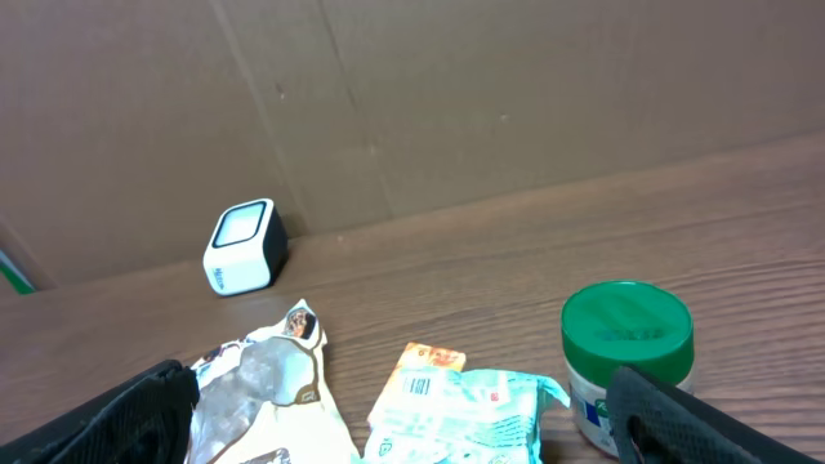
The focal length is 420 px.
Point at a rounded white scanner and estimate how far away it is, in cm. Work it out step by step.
Pixel: (245, 257)
Opposite edges: (204, 259), (286, 236)
Size in the image = √((286 - 204)² + (259 - 236)²) = 85 px
Physical size ≈ 11.7 cm
Depth = focal length · physical size / size in the image = 420 · 11.7 / 85 = 57.8 cm
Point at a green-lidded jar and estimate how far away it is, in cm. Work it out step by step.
Pixel: (625, 320)
Opposite edges: (569, 374), (692, 355)
Size in the image = √((692 - 569)² + (374 - 355)²) = 124 px
Physical size ≈ 6.2 cm
Depth = focal length · physical size / size in the image = 420 · 6.2 / 124 = 21.0 cm
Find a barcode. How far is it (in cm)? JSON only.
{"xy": [417, 386], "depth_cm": 28.1}
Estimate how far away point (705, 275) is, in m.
0.36
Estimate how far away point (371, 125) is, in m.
0.60
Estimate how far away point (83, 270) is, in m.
0.83
